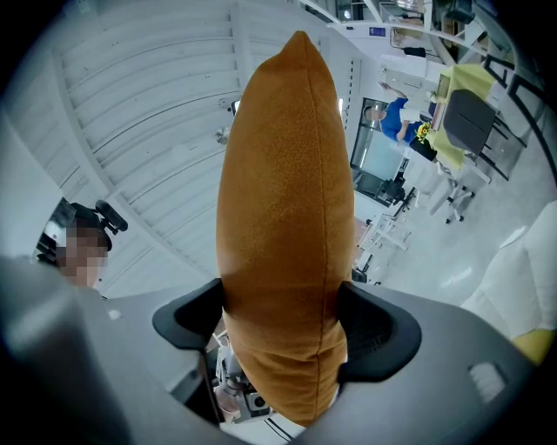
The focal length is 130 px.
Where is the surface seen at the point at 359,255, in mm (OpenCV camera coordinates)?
(2680, 1231, 4051)

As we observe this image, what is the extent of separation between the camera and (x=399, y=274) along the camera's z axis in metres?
1.600

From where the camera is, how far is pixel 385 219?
7.679 feet

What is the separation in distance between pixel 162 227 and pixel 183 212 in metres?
0.370

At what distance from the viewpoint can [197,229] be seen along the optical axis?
1965mm

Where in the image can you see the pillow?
[286, 217]

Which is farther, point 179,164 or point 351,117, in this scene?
point 351,117

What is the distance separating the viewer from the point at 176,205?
1509 mm

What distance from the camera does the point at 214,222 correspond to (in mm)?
2142

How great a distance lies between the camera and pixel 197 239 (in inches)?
80.81

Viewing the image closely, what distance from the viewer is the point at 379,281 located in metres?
2.210

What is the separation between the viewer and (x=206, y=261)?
244.1 cm

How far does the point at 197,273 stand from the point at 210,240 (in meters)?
0.678

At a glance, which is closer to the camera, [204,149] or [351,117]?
[204,149]

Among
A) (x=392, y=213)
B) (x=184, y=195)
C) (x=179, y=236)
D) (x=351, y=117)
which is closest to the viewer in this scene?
(x=184, y=195)

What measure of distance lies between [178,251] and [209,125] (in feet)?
6.277

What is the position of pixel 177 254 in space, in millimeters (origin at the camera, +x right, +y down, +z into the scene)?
(-1603, 547, 1717)

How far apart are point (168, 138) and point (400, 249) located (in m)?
4.090
